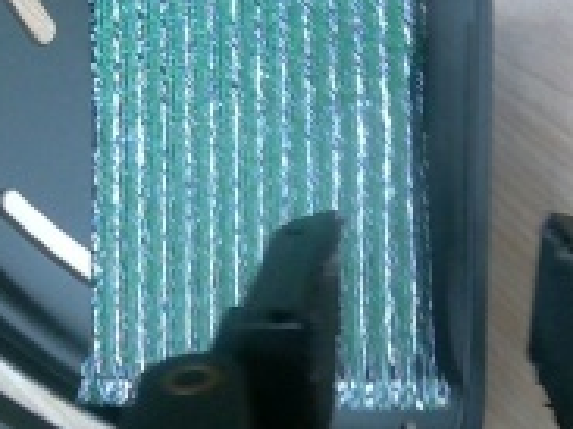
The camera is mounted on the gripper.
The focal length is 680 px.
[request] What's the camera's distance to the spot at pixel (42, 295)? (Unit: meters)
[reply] 0.198 meters
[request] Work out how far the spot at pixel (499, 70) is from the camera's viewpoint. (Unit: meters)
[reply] 0.173 meters
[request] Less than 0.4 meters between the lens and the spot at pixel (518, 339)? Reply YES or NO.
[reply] YES
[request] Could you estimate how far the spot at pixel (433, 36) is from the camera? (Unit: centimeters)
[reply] 17.6 centimeters
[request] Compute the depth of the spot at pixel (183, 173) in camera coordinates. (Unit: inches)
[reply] 6.6 inches
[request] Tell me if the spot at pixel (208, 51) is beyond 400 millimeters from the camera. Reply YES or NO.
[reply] NO
